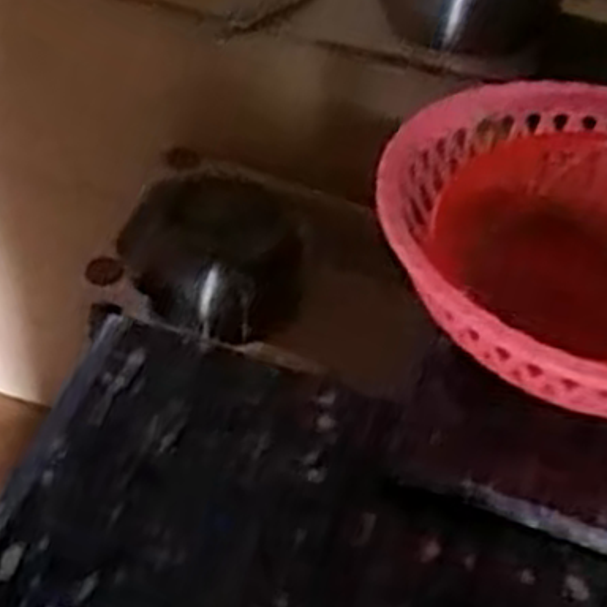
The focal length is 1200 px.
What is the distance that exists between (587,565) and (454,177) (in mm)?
231

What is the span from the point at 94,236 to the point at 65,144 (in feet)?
0.340

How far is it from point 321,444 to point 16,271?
0.719 meters

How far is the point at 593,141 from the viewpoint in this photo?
72.3 cm

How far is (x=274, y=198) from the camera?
106.7 centimetres

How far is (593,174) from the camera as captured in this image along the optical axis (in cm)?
72.2

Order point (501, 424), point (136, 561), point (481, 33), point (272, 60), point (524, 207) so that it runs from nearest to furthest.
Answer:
point (136, 561) < point (501, 424) < point (524, 207) < point (481, 33) < point (272, 60)

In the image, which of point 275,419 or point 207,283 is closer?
point 275,419

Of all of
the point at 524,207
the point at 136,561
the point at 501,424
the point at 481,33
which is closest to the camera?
the point at 136,561

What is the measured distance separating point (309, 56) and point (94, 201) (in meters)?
0.305

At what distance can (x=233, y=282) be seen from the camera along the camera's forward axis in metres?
0.993

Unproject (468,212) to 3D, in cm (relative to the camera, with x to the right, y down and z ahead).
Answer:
(9.7, -5.4, 71.3)

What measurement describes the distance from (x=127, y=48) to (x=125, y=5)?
0.140 feet

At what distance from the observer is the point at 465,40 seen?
966 mm

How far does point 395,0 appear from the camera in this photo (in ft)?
3.199

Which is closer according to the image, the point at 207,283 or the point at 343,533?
the point at 343,533

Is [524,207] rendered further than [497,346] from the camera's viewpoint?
Yes

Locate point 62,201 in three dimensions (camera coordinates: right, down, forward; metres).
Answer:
(-0.247, -0.104, 1.210)

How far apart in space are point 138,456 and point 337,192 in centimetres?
48.1

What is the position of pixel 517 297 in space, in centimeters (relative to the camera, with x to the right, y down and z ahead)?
(12.5, -0.3, 71.1)

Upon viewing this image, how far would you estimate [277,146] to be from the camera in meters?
1.087

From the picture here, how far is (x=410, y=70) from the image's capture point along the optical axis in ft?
3.206

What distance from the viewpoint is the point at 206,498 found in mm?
622
